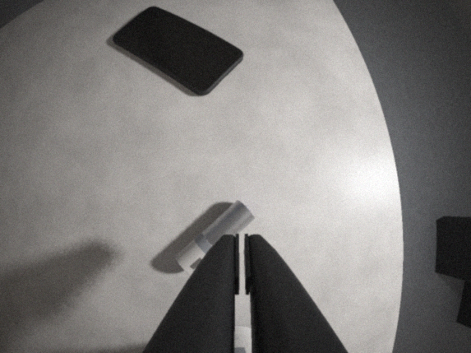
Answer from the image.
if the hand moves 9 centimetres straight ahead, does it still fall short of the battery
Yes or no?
no
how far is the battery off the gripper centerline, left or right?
left: 2.3 centimetres
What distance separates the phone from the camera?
18.2 centimetres
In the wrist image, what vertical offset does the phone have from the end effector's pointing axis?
up: 11.6 centimetres
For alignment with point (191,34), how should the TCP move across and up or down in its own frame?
left: 4.9 centimetres; up: 13.4 centimetres
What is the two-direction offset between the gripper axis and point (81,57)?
left: 18.1 centimetres; up: 13.1 centimetres
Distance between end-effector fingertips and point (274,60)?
19.1 centimetres
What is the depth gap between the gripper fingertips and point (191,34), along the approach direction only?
15.3 centimetres
